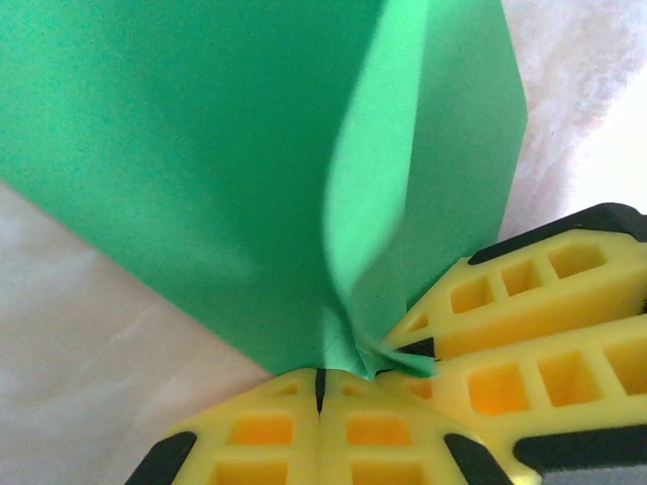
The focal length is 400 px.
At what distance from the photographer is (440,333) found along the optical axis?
0.293 feet

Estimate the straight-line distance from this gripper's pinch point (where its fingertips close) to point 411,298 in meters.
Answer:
0.033

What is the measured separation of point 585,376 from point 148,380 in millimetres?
76

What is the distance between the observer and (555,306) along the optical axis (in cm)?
8.1

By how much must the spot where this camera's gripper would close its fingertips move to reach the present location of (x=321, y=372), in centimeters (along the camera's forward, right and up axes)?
(-0.6, 0.0, 0.6)

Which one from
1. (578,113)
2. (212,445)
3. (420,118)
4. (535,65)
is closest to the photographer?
(212,445)

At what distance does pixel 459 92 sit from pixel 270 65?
50 millimetres

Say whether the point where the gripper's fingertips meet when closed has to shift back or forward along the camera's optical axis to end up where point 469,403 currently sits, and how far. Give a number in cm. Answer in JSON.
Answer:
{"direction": "back", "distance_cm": 2.0}

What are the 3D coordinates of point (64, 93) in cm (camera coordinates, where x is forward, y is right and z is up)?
(5.1, -3.2, 2.0)

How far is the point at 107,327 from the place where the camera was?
64 mm

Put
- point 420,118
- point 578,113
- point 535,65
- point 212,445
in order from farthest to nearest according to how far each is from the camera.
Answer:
1. point 578,113
2. point 535,65
3. point 420,118
4. point 212,445

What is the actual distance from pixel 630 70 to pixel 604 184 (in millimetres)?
41

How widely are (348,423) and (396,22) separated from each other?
7.4cm

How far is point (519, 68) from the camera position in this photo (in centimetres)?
10.4

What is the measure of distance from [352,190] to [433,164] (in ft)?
0.083

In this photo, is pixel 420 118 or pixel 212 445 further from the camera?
pixel 420 118

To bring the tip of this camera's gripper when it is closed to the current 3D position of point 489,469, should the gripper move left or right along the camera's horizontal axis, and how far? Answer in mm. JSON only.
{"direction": "right", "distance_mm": 23}

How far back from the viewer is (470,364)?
0.259ft

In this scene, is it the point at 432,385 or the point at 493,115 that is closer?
the point at 432,385

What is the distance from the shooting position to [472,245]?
0.113 meters

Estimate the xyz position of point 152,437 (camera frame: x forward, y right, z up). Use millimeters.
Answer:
(75, -31, -36)

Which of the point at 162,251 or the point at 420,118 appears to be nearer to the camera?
the point at 162,251

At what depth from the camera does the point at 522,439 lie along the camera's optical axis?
63 millimetres

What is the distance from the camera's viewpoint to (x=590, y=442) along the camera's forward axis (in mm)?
57

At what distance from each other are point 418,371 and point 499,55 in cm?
7.9

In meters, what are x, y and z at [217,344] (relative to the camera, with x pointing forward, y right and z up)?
(0.077, -0.019, -0.019)

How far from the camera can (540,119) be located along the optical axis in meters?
0.117
